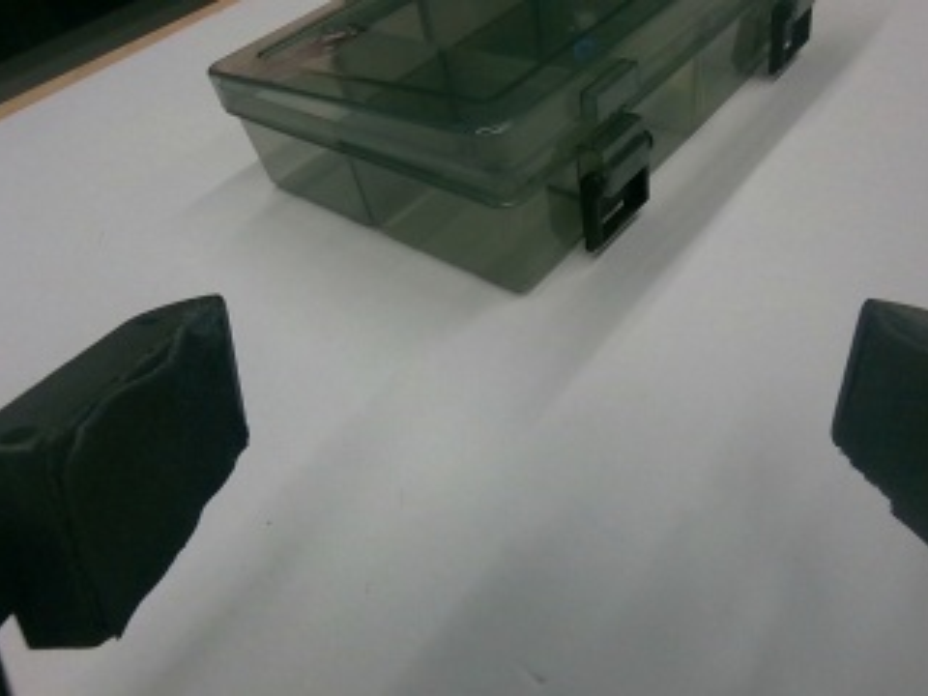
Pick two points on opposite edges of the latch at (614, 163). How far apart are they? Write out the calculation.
Actual size ≈ 3.4 cm
Edge pixels: (614, 114), (614, 236)
Size in the image = 236 - 114 = 122 px
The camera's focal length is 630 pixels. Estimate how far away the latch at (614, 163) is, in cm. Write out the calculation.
Depth = focal length · actual size / size in the image = 630 · 3.4 / 122 = 17.6 cm
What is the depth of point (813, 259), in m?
0.171
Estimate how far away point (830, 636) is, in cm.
10.8
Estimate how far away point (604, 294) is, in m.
0.175
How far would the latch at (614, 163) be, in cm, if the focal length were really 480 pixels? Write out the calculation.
Depth = focal length · actual size / size in the image = 480 · 3.4 / 122 = 13.4 cm
